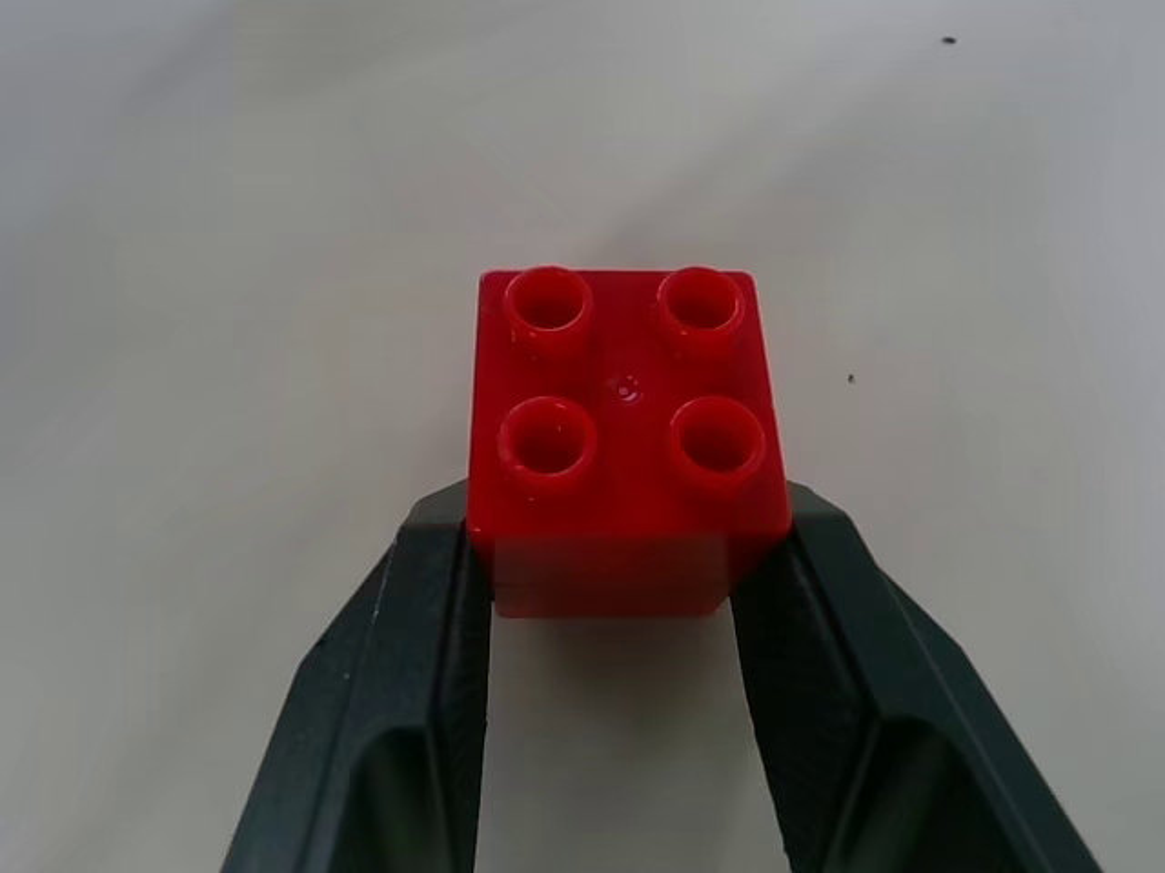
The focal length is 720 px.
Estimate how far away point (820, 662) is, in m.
0.064
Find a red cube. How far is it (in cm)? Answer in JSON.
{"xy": [628, 491], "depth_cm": 7.2}
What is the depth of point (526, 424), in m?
0.072
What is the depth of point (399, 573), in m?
0.068
